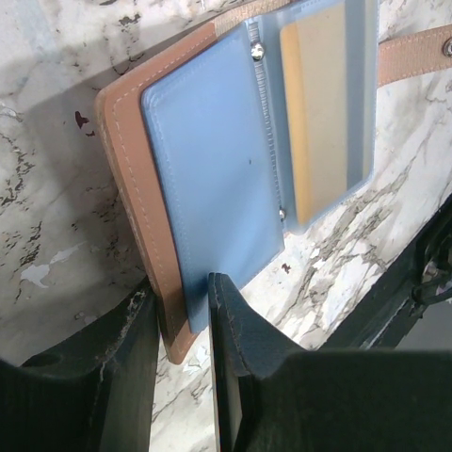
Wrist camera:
**Suppose the image is rotated 180 degrees. Which of the wallet or the gold credit card at pixel <313, 37> would end up nearer the top edge?**
the wallet

**In a pixel editor, which arrow, right or left, would you hold to drag a marker placed on the wallet over to the gold credit card at pixel <313, 37>?**
right

**Which arrow key, left or right, moves a cursor on this image from the wallet toward the gold credit card at pixel <313, 37>?**
right

**Suppose a haze effect is added that grows stronger toward the top of the picture; which of the gold credit card at pixel <313, 37> or the wallet looks hazier?**
the gold credit card

